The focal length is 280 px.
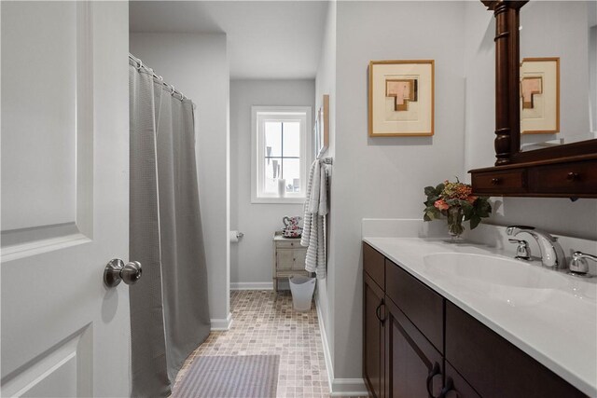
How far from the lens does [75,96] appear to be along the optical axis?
540mm

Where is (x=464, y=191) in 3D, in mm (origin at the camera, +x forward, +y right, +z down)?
(1375, 802, -36)

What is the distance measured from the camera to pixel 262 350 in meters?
2.03

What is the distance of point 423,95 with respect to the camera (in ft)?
5.15

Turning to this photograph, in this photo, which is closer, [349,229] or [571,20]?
[571,20]

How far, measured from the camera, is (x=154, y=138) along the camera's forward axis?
62.7 inches

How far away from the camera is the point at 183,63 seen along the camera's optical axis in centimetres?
232

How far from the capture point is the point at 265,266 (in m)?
3.34

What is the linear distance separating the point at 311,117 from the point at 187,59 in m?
1.49

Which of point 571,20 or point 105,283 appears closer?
point 105,283

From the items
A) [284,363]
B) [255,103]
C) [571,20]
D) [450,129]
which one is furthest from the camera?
[255,103]

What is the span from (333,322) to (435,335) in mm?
899

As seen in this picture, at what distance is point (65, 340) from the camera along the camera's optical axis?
503 millimetres

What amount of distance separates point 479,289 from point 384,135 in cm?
96

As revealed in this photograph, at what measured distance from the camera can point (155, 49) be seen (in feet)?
7.67

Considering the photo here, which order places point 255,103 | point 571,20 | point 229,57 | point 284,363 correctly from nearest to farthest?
point 571,20 < point 284,363 < point 229,57 < point 255,103

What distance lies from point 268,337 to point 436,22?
7.84ft

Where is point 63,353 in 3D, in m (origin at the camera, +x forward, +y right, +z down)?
(0.50, -0.42, 0.27)

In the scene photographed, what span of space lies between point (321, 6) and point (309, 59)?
2.46 feet

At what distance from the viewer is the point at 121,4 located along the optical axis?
691mm

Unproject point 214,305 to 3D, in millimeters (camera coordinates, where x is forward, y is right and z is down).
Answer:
(2365, -704, 886)

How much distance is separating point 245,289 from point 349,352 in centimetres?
197

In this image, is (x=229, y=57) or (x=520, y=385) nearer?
(x=520, y=385)
